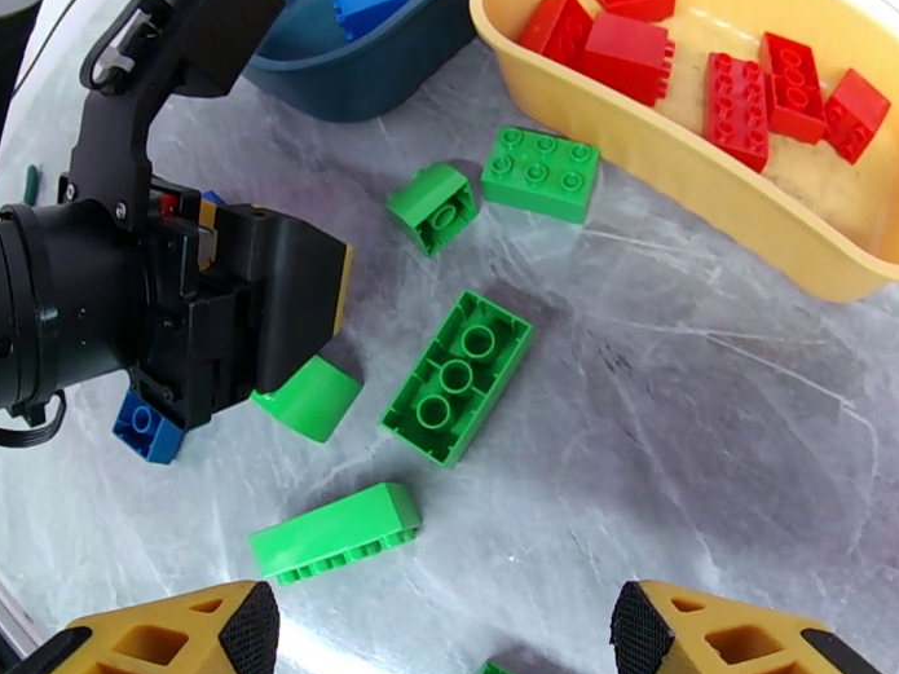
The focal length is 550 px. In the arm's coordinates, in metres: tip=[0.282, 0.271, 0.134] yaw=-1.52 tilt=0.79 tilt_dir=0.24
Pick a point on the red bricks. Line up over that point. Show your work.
Red bricks: pixel (737, 74)
Going straight down, the gripper lands at: (509, 554)
Error right in the image ≈ 0.135 m
Error up in the image ≈ 0.214 m
Image right, in the arm's axes = (cos(yaw), sin(yaw)) = (cos(-1.52), sin(-1.52)) = (0.051, -0.999)
Image up, in the arm's axes = (-sin(yaw), cos(yaw)) = (0.999, 0.051)
Move = error right × image right + error up × image up = 0.135 × (0.051, -0.999) + 0.214 × (0.999, 0.051) = (0.221, -0.124) m
Target = tip + move = (0.282, 0.271) + (0.221, -0.124) = (0.503, 0.147) m
Distance to move = √(0.221² + (-0.124)²) = 0.253 m
Lined up already (within 0.02 m)? 0.253 ≥ 0.02, so no
